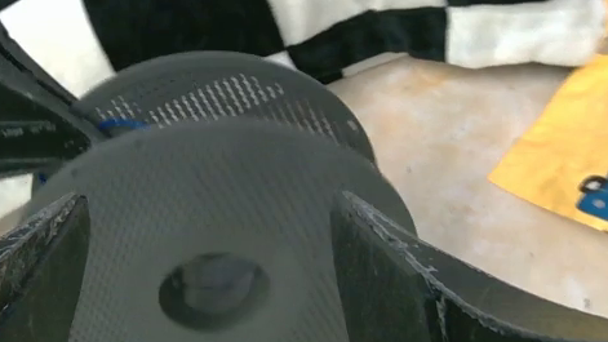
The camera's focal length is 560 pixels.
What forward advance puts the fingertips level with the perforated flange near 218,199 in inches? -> Approx. 1.8 inches
